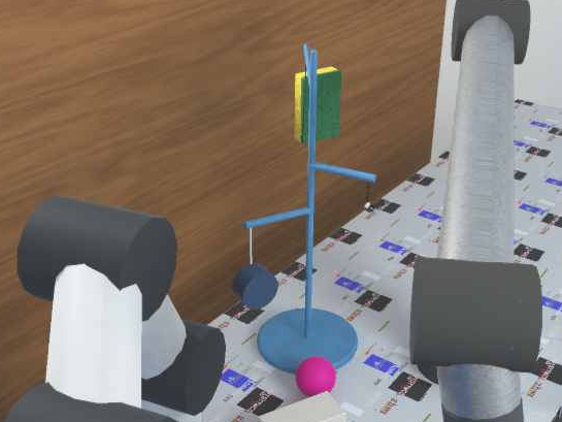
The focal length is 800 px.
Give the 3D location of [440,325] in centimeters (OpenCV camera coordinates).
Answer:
(11.0, 7.9, 54.4)

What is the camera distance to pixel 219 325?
49.59 inches

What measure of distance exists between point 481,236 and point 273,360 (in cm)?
61.5

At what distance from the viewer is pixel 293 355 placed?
46.12 inches

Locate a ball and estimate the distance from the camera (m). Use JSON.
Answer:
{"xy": [315, 376], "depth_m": 1.079}

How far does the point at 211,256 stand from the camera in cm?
164.6

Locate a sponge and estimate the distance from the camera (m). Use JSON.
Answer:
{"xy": [324, 104], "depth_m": 1.171}

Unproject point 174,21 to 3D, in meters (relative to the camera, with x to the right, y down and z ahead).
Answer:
(-0.180, -0.322, 1.361)

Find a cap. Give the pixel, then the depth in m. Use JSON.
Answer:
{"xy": [255, 286], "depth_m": 1.067}

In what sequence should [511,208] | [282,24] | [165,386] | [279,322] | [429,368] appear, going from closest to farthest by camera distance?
[511,208] < [165,386] < [429,368] < [279,322] < [282,24]

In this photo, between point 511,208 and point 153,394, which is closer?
point 511,208

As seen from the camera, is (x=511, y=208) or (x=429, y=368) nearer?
(x=511, y=208)

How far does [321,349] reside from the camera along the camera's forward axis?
3.884 ft

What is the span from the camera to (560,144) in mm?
1892

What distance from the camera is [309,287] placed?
1.163 meters

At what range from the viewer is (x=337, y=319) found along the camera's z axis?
1249mm

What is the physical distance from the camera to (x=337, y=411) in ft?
3.379

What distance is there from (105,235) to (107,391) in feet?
0.467

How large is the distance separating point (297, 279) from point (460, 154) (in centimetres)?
69.6

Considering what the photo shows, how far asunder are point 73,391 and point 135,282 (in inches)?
4.83
